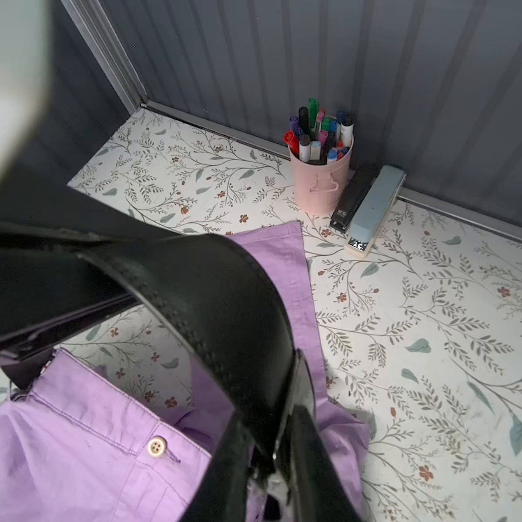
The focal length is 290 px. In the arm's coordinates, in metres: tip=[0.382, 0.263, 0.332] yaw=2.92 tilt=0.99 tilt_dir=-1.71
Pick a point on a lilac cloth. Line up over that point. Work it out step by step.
Lilac cloth: at (64, 463)
Spot straight below the gripper: (275, 422)
Offset right in the picture: about -0.198 m
Offset up in the picture: about -0.024 m
Picture right, in the arm's axes = (cos(yaw), sin(yaw)) = (cos(2.92), sin(2.92)) = (-0.976, 0.220)
Picture up, in the arm's axes = (-sin(yaw), cos(yaw)) = (-0.220, -0.976)
Move = offset right * picture right + offset up * picture up = -0.198 * (-0.976, 0.220) + (-0.024) * (-0.220, -0.976) = (0.199, -0.020) m
New position = tip + move = (0.382, 0.263) + (0.199, -0.020) = (0.581, 0.243) m
Distance to move = sqrt(0.199^2 + (-0.020)^2) = 0.200 m
Lined up before the move (within 0.02 m)? 0.200 >= 0.02, so no
